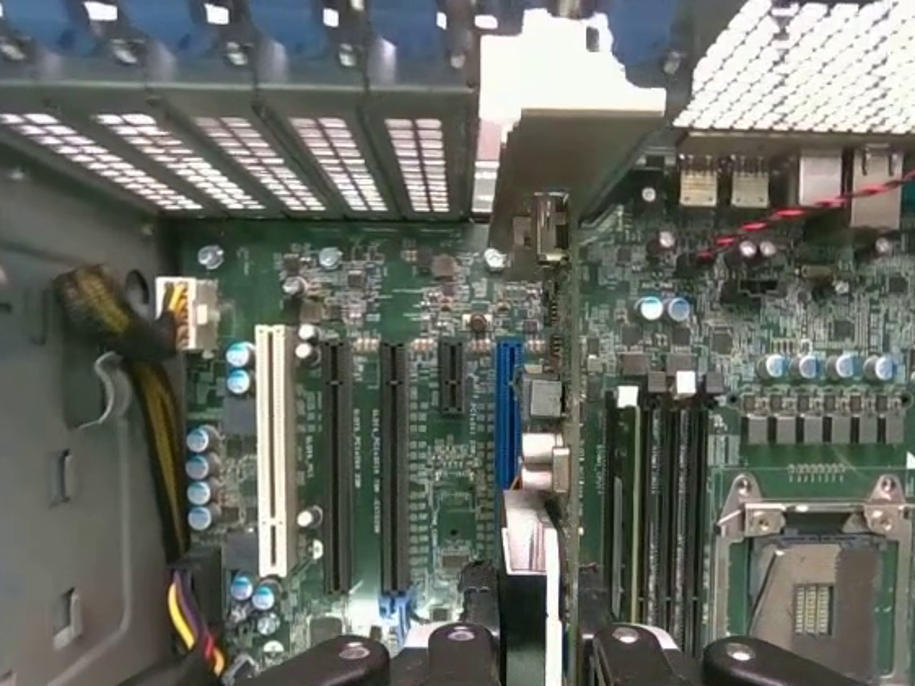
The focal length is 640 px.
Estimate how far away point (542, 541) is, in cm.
13.2
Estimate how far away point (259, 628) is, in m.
0.229
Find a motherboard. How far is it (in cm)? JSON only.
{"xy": [432, 294], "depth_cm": 22.9}
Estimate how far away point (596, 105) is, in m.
0.107
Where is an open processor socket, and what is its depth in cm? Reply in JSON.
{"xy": [813, 595], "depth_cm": 24.0}
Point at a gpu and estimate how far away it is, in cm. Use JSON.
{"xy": [531, 605], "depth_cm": 12.5}
